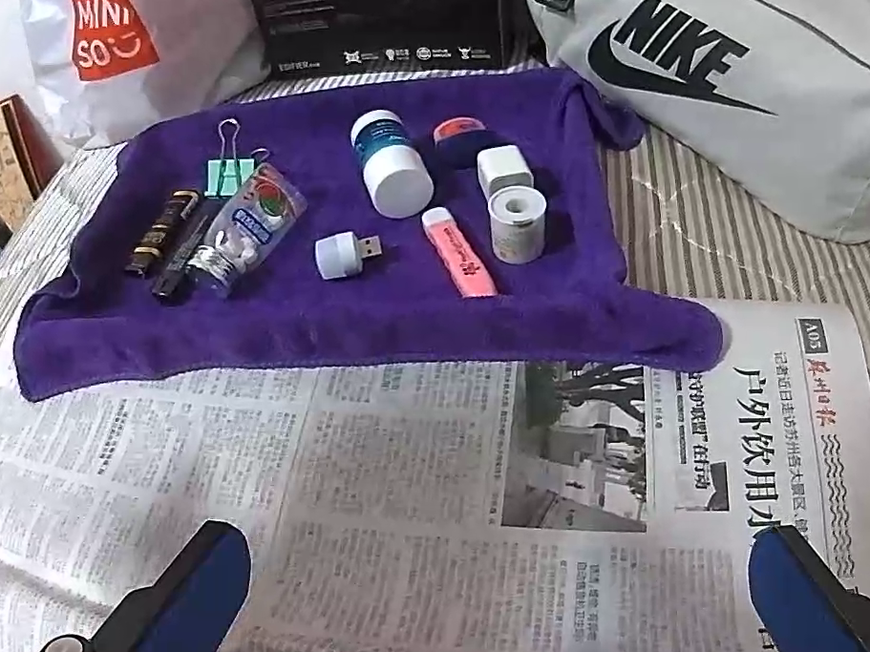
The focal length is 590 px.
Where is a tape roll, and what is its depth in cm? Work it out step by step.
Pixel: (517, 211)
Edge pixels: (517, 186), (517, 263)
Apparent span = 263 - 186 = 77 px
Actual span: about 4.1 cm
Depth = focal length * actual span / apparent span = 590 * 4.1 / 77 = 31.4 cm
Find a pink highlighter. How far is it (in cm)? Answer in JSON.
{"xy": [464, 267], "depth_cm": 29.7}
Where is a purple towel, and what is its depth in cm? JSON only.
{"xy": [93, 327], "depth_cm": 26.9}
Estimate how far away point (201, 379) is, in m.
0.29
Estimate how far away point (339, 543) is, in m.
0.23
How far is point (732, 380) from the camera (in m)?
0.26
